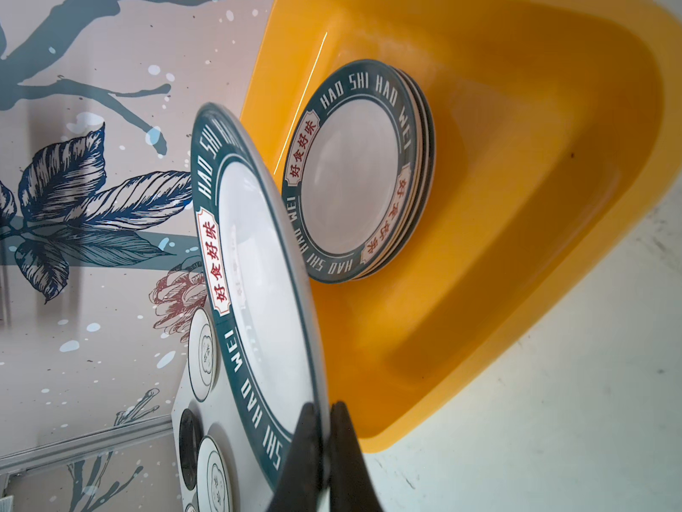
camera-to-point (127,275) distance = 53.7 centimeters.
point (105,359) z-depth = 62.5 centimeters.
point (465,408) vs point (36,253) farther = Point (36,253).
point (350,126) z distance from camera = 27.0 centimeters.
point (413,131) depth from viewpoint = 19.8 centimeters.
